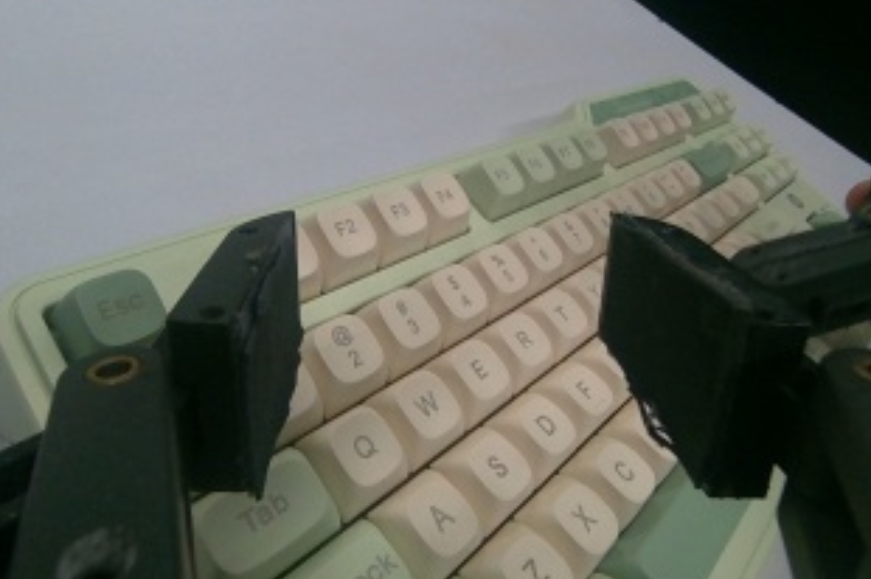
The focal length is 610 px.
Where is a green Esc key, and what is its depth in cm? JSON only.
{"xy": [108, 313], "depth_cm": 11.2}
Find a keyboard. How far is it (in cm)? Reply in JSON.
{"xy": [470, 467], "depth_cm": 12.6}
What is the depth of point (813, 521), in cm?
6.4
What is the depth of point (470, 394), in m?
0.14
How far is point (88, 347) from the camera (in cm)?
11.0
